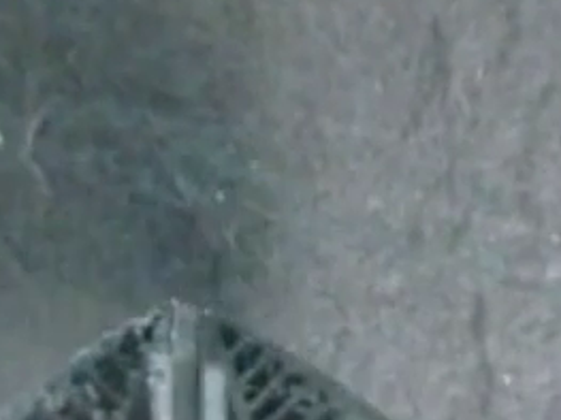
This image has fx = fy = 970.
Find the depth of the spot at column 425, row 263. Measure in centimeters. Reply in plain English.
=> The spot at column 425, row 263 is at a depth of 13.9 cm.
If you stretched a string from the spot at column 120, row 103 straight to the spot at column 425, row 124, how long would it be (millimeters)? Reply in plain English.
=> Taking depth into account, the spot at column 120, row 103 and the spot at column 425, row 124 are 43 mm apart.
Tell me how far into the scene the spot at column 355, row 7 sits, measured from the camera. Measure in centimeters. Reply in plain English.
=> The camera sees the spot at column 355, row 7 at a depth of 13.5 cm.
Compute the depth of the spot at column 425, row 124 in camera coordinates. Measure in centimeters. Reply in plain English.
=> Measured from the camera, the spot at column 425, row 124 is 13.7 cm away.
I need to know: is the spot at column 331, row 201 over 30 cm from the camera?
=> no
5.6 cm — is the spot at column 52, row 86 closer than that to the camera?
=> no
